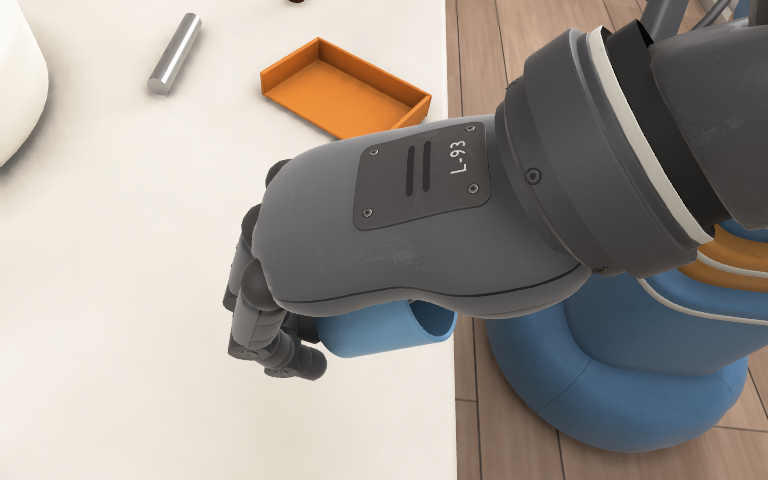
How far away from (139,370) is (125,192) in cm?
16.3

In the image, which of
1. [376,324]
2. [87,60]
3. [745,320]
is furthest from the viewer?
[745,320]

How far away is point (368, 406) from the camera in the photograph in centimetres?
33.2

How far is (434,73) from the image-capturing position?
1.848 ft

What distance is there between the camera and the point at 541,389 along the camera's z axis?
39.15 inches

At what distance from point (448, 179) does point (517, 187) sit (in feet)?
0.070

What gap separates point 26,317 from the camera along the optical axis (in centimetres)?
33.6

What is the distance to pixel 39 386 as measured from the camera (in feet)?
1.022

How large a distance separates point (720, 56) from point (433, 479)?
0.296 m

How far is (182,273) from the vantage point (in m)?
0.372

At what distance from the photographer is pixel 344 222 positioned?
13.9 cm

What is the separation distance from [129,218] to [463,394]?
2.874 ft

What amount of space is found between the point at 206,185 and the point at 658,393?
929 mm

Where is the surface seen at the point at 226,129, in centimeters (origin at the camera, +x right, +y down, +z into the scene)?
(-15.4, -10.8, 46.6)

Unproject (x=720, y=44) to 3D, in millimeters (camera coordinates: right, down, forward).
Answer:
(60, -35, 86)

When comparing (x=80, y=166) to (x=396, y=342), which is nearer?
(x=396, y=342)

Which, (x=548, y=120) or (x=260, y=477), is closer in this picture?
(x=548, y=120)

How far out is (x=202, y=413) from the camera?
315 mm

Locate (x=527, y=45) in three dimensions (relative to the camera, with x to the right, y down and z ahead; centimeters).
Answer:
(59.0, -80.0, 196.2)

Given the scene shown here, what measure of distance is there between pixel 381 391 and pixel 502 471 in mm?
803

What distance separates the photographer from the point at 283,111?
49.2cm

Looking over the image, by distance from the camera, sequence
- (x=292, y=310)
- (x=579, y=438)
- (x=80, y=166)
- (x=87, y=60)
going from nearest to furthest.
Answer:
(x=292, y=310)
(x=80, y=166)
(x=87, y=60)
(x=579, y=438)

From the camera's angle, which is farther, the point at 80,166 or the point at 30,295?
the point at 80,166
